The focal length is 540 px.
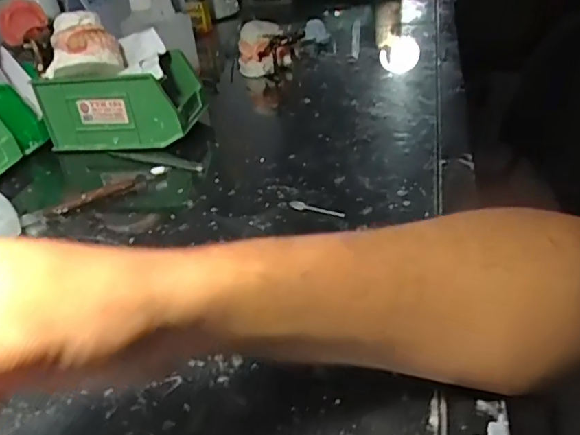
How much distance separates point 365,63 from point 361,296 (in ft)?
2.104

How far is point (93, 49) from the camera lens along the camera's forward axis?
0.597 m

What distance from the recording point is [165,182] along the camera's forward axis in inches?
21.78

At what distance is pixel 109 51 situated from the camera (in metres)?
0.601

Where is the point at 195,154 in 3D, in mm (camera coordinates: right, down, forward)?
(-104, -70, 598)

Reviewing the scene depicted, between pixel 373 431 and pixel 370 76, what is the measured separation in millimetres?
576

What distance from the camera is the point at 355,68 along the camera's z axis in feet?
2.645

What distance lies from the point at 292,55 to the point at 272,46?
36 mm

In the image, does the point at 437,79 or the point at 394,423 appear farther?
the point at 437,79

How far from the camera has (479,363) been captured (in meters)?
0.265

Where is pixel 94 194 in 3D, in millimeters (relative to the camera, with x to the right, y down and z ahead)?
(-188, -22, 519)

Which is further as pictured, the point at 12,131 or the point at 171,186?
the point at 12,131

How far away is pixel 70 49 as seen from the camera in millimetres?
598

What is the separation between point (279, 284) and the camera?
22.7 centimetres

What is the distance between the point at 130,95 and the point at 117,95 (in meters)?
0.016

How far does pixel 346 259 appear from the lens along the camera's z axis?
24.2 centimetres

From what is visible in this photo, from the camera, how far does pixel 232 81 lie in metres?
1.345

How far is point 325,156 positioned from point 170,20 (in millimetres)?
386

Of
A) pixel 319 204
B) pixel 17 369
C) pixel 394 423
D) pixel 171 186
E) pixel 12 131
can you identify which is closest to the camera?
pixel 17 369

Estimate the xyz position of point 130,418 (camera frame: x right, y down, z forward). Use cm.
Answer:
(-8.9, 11.3, 30.1)

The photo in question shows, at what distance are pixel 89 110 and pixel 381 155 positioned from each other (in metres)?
0.337

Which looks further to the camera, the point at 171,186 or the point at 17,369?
the point at 171,186

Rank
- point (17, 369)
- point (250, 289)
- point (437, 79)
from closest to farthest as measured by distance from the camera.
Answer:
point (17, 369)
point (250, 289)
point (437, 79)
